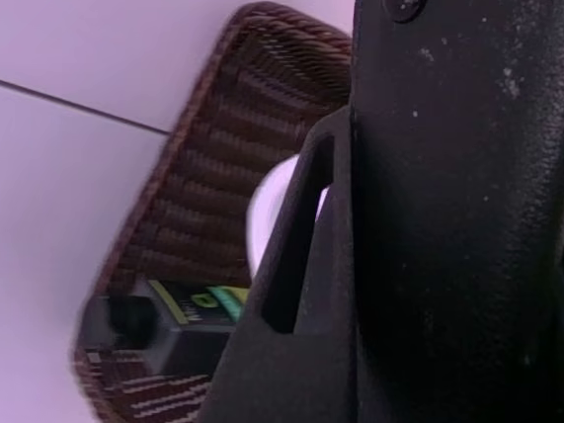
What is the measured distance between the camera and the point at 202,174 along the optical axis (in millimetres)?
468

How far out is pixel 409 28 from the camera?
0.087 m

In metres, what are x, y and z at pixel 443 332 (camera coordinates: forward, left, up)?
(0.086, -0.022, -0.016)

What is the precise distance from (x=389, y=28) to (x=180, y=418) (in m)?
0.417

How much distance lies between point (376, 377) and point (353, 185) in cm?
3.0

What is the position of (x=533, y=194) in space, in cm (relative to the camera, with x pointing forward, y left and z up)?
(7.1, -3.0, 0.2)

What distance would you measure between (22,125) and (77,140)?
0.035 metres

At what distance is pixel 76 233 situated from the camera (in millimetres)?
469

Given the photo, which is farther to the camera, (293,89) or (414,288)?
(293,89)

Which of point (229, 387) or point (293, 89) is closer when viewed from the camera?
point (229, 387)

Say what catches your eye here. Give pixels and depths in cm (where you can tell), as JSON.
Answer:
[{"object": "dark green bottle", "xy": [180, 304], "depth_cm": 43.8}, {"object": "white roll", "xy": [269, 206]}]

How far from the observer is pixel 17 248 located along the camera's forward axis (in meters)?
0.452

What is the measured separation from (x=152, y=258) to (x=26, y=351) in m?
0.112

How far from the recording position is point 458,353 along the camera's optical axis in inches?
3.31

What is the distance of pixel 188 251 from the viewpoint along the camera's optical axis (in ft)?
1.623

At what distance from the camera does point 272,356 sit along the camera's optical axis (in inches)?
3.08

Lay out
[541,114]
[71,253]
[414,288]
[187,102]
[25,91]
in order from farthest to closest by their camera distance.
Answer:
[71,253] → [187,102] → [25,91] → [414,288] → [541,114]

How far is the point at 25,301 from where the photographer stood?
1.562ft
